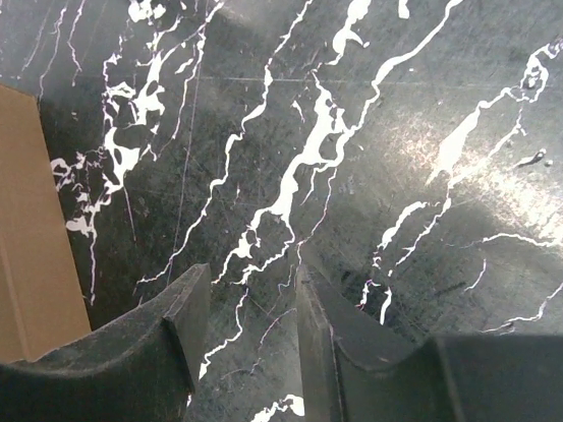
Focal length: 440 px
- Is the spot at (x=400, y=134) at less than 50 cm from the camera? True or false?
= True.
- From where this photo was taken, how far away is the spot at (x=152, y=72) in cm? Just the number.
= 24.2
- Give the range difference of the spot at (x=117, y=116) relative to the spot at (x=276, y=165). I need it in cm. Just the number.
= 3.5
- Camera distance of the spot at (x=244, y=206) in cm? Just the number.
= 22.1
